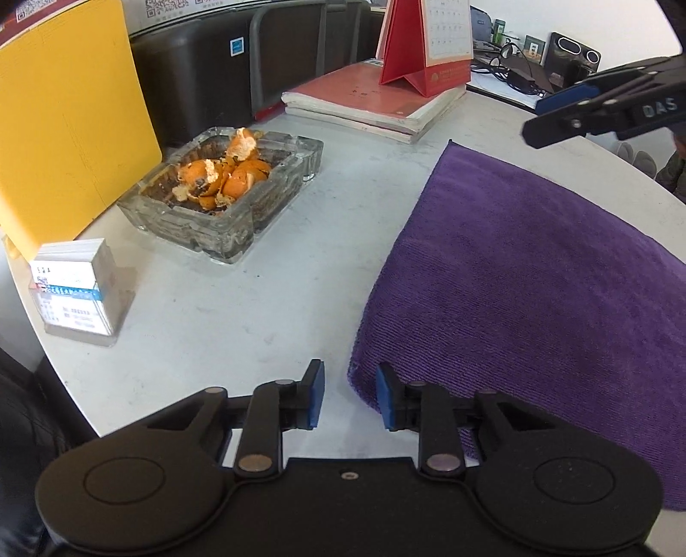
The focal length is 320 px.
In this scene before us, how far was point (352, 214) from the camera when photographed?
252 mm

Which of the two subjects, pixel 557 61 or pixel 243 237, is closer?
pixel 243 237

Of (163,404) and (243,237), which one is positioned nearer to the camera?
(163,404)

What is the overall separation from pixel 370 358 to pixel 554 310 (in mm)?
138

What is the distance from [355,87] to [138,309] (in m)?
0.37

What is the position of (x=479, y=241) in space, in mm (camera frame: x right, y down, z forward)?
(102, -39, 233)

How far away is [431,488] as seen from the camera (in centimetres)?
5.1

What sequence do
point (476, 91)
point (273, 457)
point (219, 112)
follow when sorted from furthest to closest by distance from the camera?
point (476, 91)
point (219, 112)
point (273, 457)

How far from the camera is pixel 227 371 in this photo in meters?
0.17

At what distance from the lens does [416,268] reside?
0.21m

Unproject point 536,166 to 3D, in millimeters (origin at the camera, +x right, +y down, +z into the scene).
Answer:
(229, -151, 320)

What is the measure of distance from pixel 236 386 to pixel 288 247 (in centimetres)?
10.8

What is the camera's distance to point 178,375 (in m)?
0.17

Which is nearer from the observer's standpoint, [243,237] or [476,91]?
[243,237]

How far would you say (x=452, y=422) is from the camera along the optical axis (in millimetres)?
75

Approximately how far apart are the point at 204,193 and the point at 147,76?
0.605 ft

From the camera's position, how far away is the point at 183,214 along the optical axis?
20.1 centimetres

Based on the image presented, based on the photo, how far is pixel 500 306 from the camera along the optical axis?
0.644ft

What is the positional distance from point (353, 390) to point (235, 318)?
0.09 meters

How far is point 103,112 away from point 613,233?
541 millimetres

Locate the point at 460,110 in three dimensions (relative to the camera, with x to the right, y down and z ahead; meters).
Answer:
(0.169, -0.273, 0.408)

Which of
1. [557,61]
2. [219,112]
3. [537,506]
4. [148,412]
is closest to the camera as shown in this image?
[537,506]

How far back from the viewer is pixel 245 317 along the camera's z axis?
19.4 centimetres
